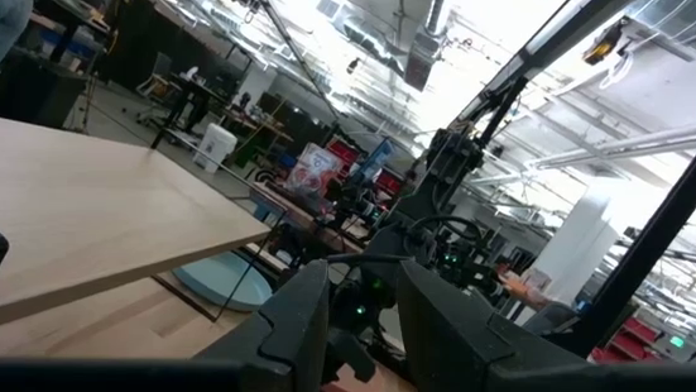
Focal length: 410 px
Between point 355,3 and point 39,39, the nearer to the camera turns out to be point 39,39.
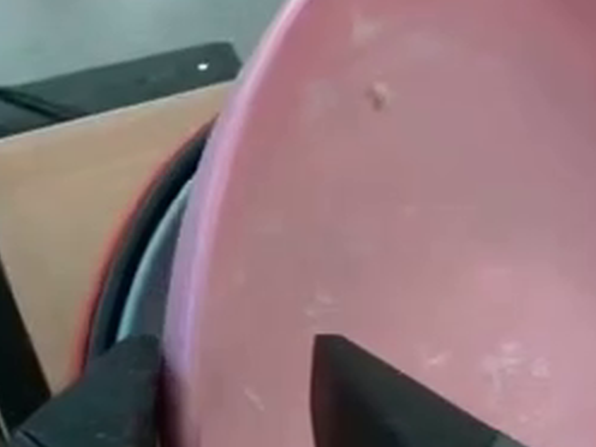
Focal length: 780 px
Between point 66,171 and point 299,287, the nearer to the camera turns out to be point 299,287.
